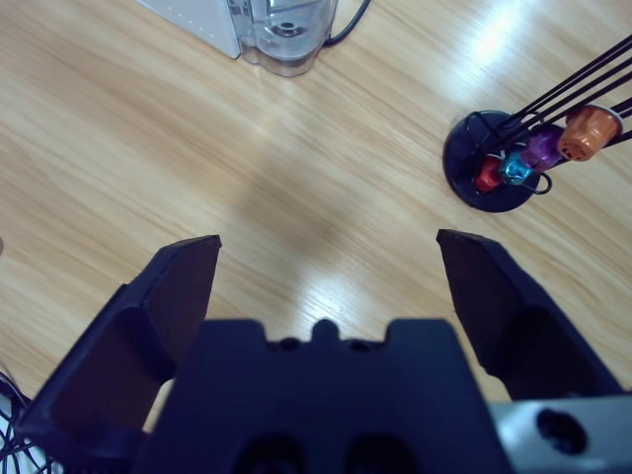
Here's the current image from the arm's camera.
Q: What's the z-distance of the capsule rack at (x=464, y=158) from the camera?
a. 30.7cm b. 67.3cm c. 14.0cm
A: a
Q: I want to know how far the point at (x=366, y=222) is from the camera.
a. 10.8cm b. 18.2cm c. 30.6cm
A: c
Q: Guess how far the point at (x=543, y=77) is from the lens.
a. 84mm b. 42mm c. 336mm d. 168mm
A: c
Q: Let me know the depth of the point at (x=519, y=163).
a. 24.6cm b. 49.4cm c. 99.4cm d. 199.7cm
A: a
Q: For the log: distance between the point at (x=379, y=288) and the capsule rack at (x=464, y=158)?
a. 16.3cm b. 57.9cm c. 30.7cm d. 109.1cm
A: a
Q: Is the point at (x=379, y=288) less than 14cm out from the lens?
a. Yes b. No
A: b
